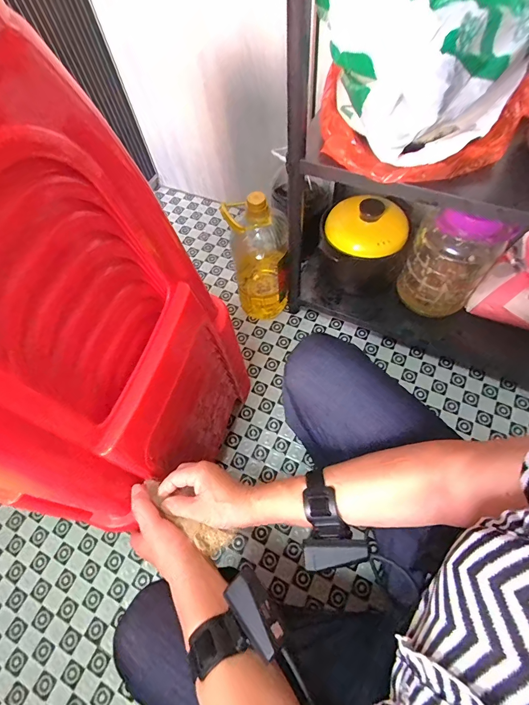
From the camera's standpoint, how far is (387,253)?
2.663 feet

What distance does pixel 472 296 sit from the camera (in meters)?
0.854

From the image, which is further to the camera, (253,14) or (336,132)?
(253,14)

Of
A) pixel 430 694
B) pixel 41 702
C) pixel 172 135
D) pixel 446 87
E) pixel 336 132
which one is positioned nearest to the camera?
pixel 430 694

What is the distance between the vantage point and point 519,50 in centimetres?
41.6

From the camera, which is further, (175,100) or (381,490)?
(175,100)

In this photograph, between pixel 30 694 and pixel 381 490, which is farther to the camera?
pixel 30 694

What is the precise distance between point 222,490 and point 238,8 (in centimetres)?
93.4

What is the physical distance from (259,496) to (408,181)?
0.499 metres

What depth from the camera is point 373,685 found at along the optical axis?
0.360m

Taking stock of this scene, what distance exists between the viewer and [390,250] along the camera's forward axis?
0.810 meters

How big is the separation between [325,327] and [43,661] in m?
0.950

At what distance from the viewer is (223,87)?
0.894 m

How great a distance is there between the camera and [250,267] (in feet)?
3.283

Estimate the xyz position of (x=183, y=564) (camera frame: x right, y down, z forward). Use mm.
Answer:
(-91, 236, 387)

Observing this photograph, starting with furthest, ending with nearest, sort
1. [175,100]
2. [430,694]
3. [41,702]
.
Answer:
[175,100] → [41,702] → [430,694]

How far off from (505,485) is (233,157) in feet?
3.608

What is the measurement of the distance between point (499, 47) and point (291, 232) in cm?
41.3

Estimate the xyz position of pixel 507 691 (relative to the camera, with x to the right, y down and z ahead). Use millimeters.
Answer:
(128, 178, 182)

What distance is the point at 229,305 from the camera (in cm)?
105.0

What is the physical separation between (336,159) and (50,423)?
52.8 cm

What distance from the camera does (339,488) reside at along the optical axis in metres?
0.373

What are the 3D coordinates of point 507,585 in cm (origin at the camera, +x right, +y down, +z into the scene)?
(14.3, 13.7, 20.4)
